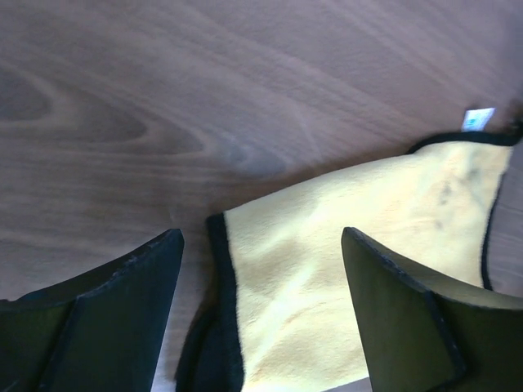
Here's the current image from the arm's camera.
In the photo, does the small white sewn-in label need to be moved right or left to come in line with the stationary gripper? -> left
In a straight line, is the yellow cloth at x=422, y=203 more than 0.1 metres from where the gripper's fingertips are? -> yes
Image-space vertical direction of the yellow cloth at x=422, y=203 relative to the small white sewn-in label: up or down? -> down
